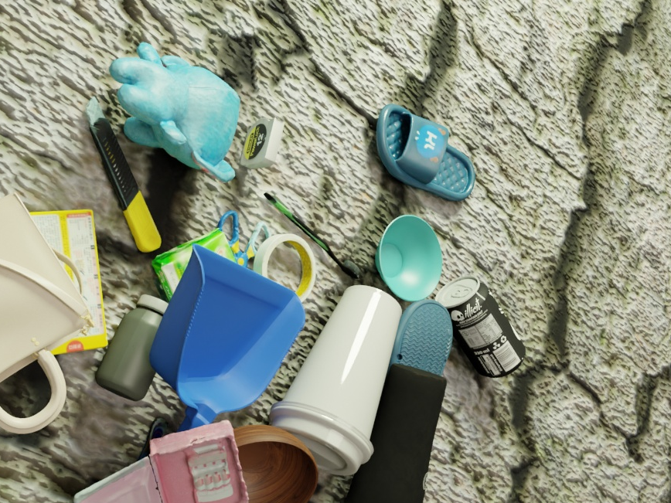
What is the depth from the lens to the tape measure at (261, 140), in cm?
88.6
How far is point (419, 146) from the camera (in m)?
1.019
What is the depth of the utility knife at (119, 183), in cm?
80.7
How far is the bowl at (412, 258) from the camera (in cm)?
100.8
